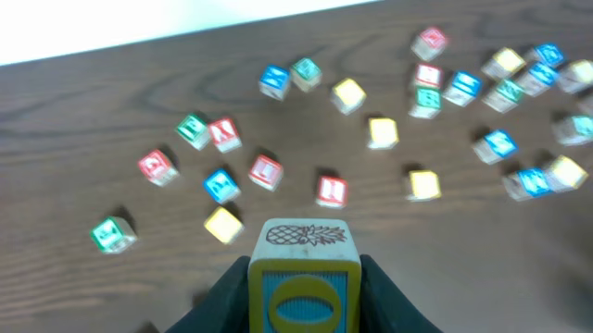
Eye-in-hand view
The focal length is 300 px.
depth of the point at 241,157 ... 40.6 centimeters.
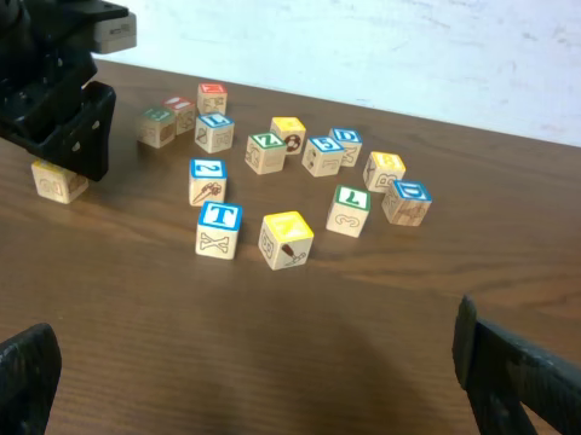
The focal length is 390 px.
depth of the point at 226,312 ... 25.8 centimeters.
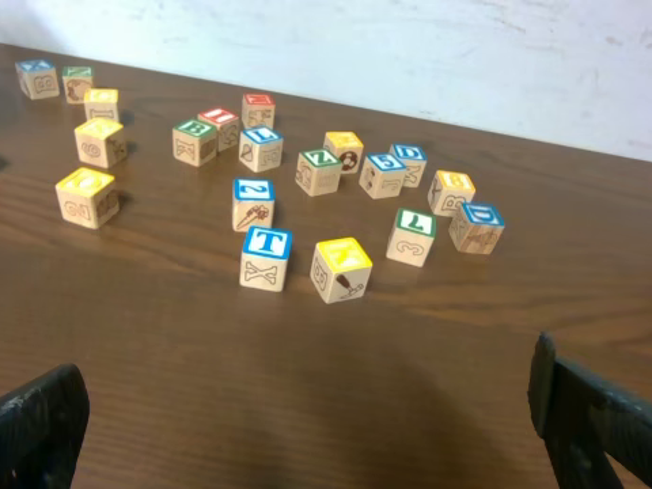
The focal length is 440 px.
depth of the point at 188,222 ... 33.7 centimeters.
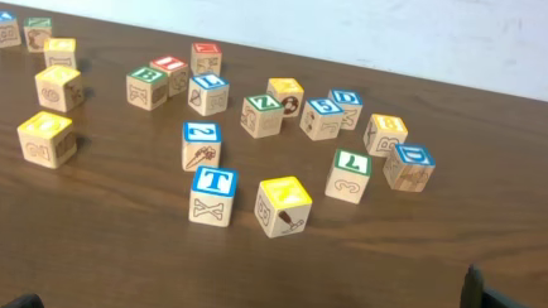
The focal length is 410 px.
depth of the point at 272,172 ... 35.5 centimeters.
